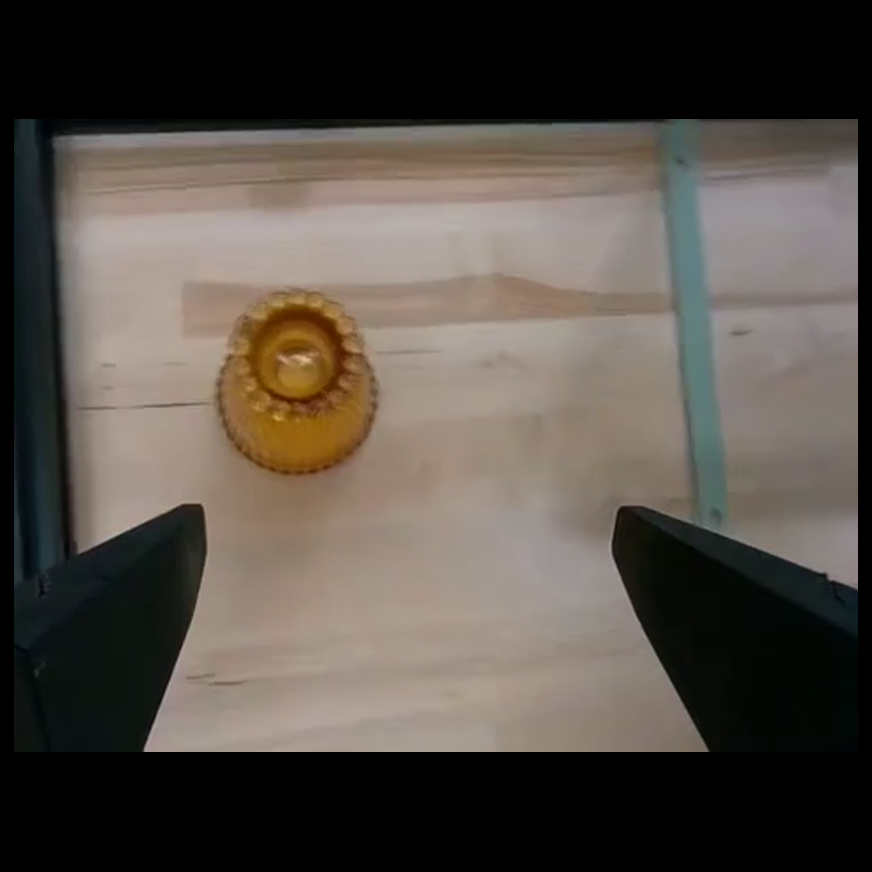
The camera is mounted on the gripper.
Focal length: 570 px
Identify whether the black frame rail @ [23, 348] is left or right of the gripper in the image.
left
